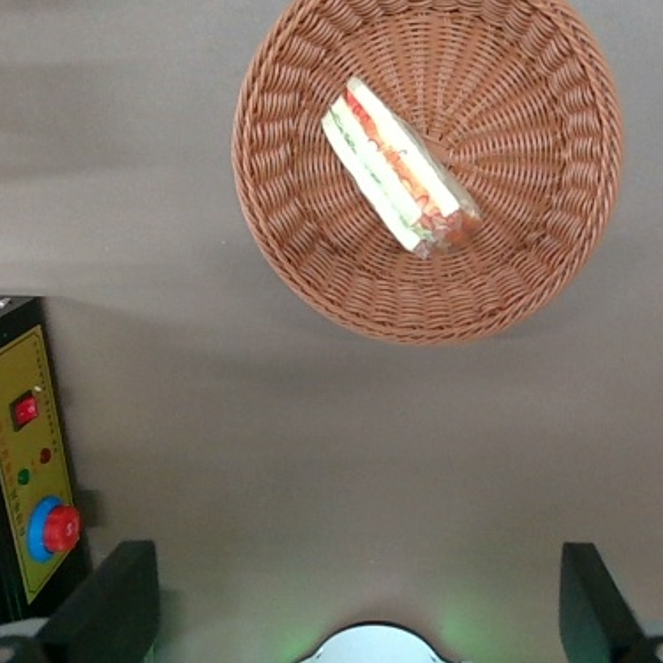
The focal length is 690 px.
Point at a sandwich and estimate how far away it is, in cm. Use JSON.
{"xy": [397, 166], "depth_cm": 47.4}
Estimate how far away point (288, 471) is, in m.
0.67
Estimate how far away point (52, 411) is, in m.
0.63
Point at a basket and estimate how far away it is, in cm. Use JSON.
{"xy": [552, 219], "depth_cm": 55.8}
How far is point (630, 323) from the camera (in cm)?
61.4
